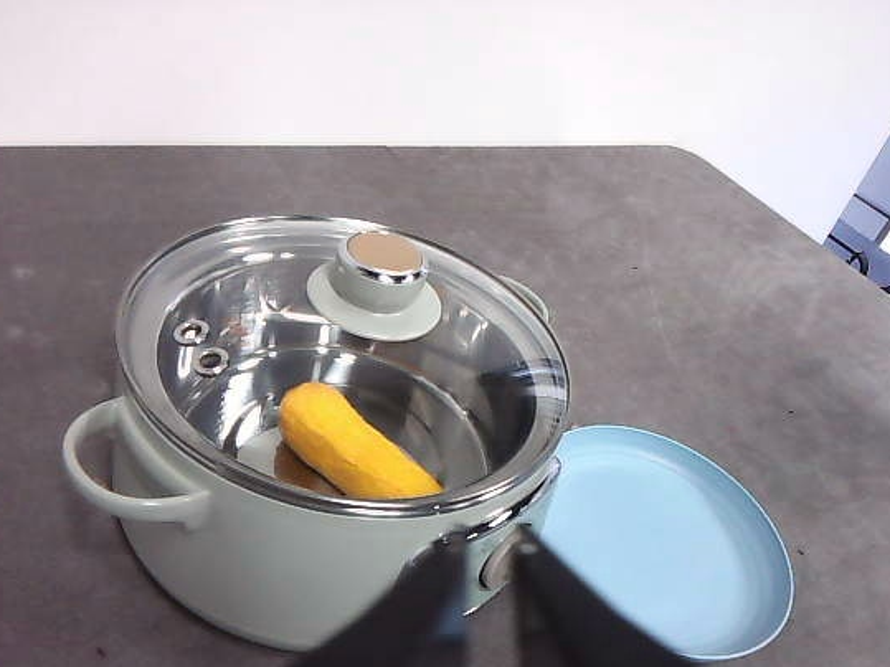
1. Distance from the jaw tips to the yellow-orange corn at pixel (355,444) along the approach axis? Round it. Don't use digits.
twenty-six centimetres
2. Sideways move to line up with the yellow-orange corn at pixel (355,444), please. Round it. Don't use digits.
seven centimetres left
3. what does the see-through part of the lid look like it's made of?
clear glass
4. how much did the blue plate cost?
i can't tell the price of the plate from a photo.
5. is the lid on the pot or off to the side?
on the pot
